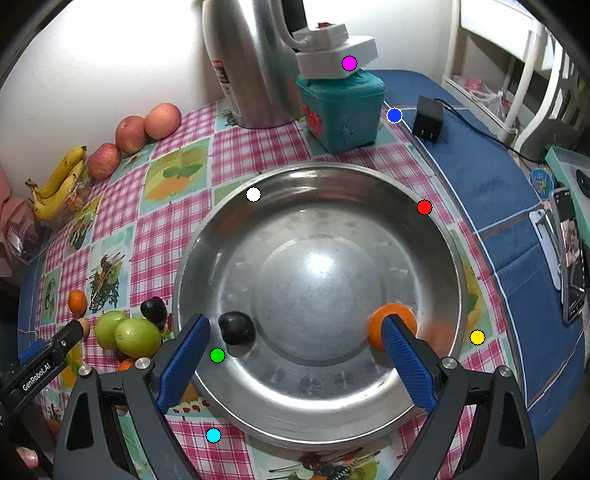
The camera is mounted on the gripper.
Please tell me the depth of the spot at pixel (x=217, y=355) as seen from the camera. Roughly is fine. 17 cm.
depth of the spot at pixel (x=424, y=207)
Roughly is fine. 16 cm, roughly.
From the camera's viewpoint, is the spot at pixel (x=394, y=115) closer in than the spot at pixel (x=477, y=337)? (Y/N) N.
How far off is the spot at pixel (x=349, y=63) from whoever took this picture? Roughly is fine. I'd estimate 15 cm.
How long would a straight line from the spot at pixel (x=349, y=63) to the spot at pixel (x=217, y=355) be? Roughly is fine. About 28 cm.
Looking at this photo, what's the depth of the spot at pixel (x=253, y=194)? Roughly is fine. Estimated at 20 cm.
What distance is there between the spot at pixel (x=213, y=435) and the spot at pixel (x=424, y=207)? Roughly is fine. About 27 cm.
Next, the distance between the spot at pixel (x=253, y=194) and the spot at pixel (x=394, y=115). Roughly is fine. ~25 cm
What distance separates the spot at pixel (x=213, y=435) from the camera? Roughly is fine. Approximately 14 cm.
